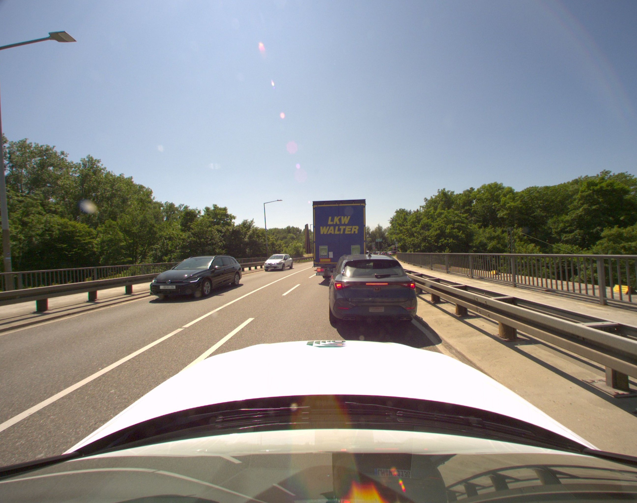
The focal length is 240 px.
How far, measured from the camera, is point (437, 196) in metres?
63.2

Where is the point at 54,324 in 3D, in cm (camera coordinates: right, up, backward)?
(-603, -165, -534)

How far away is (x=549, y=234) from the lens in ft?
168

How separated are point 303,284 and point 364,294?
733 centimetres

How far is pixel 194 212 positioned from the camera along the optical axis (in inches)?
1284

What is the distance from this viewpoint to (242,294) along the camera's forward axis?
8746 millimetres

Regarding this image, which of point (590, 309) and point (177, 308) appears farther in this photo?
point (177, 308)

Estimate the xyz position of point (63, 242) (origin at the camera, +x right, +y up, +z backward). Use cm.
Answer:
(-3798, 112, -3485)

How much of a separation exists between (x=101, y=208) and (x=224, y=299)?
198 feet

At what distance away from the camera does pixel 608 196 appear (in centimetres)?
4542

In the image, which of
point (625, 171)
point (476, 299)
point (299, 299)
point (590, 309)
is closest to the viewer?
point (476, 299)

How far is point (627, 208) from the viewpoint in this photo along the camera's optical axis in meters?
45.0

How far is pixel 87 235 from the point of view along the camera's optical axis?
35.6 m

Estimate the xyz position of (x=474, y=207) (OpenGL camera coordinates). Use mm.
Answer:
(36250, 9951, -56944)

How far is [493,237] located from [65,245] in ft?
223

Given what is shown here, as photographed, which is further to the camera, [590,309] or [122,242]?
[122,242]

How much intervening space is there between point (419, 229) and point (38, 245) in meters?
59.5

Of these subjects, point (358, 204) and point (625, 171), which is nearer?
point (358, 204)

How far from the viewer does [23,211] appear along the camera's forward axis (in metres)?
28.6

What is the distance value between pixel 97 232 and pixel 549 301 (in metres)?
56.8

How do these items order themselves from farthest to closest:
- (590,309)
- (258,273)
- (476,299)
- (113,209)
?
(113,209) > (258,273) > (590,309) > (476,299)

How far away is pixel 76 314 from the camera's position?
6289 millimetres

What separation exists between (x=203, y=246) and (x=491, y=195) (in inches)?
2447
